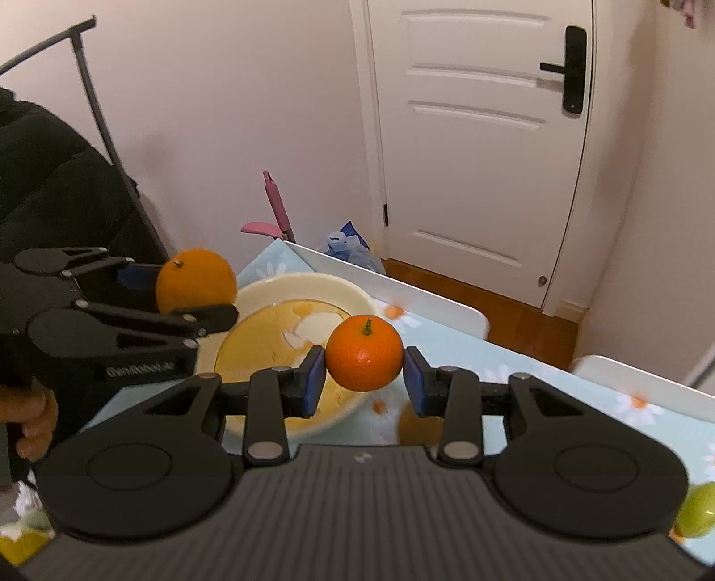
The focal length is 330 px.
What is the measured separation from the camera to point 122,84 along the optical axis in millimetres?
484

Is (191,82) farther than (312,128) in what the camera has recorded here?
No

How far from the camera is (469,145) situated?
3.463ft

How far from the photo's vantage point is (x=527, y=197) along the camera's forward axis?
1039 millimetres

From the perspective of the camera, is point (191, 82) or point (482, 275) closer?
point (191, 82)

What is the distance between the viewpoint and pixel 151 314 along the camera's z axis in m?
0.150

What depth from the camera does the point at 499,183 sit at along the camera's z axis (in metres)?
1.072

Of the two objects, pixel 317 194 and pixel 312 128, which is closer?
pixel 312 128

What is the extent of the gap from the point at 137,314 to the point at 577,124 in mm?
1107

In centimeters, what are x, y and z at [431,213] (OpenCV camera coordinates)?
(28.8, -25.0, 133.1)

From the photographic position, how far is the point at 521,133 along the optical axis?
36.17 inches

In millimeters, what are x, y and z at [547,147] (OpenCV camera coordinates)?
(594, -405, 890)

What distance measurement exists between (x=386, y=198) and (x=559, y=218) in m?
0.724

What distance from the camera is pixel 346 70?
1.039 m

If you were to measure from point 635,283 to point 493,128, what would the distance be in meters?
0.659

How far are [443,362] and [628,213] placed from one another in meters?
0.934

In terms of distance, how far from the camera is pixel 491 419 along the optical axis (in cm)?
24.7

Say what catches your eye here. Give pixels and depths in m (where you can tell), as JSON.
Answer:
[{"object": "green apple", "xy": [697, 514]}, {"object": "green stem", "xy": [368, 328], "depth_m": 0.139}]
